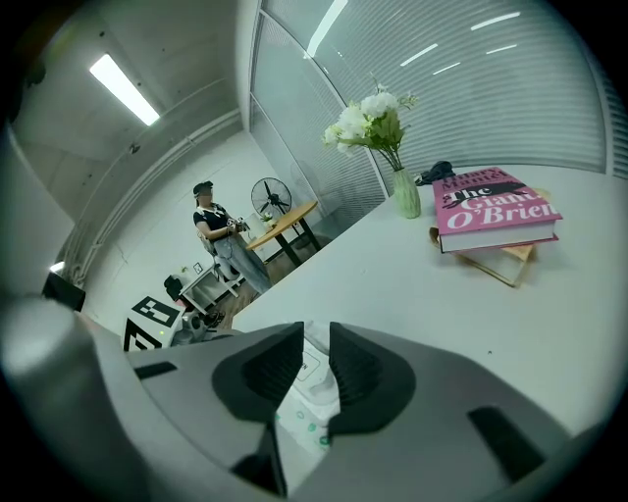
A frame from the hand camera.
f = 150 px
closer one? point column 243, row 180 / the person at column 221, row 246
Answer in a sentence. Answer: That's the person at column 221, row 246.
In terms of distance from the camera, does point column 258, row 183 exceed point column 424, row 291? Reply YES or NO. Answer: YES
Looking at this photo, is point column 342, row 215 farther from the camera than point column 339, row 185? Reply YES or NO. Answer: YES
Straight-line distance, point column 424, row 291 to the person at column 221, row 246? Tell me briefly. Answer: Around 1.74 m.
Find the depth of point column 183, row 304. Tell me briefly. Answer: Looks like 2.28 m.
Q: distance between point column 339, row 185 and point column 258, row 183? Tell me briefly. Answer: Approximately 1.74 m.
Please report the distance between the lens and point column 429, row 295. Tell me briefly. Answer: Depth: 0.17 m.
